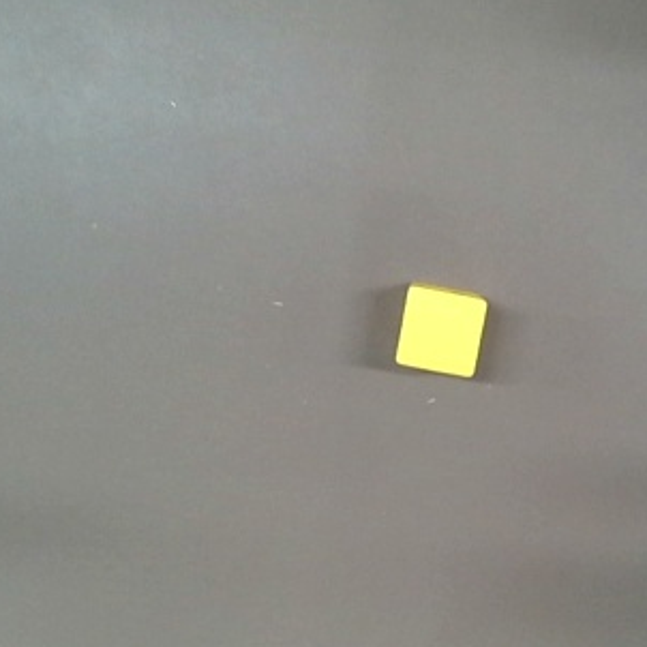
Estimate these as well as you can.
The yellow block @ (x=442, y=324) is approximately 1.9 in in width.
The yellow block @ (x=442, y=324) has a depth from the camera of 20.3 in.
